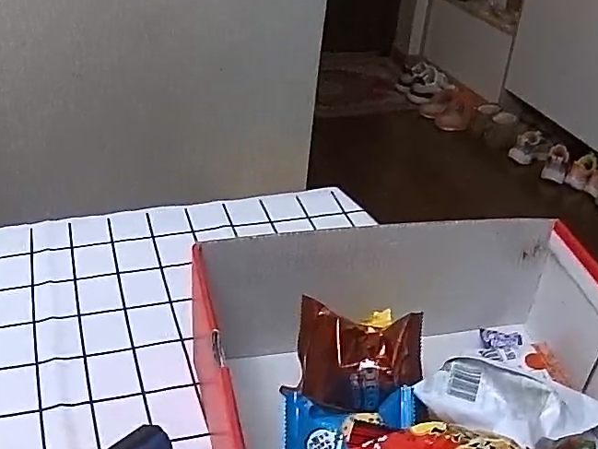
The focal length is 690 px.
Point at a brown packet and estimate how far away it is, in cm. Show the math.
Pixel: (360, 359)
Opposite edges: (297, 350), (420, 368)
Apparent span = √((420 - 297)² + (368 - 350)²) = 124 px
Physical span ≈ 8.3 cm
Distance = focal length · physical span / apparent span = 690 · 8.3 / 124 = 46.2 cm
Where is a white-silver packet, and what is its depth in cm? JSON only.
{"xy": [508, 400], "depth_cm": 45.0}
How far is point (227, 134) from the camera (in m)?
1.39
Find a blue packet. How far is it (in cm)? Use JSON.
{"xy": [319, 446], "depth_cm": 41.2}
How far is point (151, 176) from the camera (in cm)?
135.6
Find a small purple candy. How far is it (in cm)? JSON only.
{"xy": [500, 340], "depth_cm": 56.6}
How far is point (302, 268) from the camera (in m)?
0.48
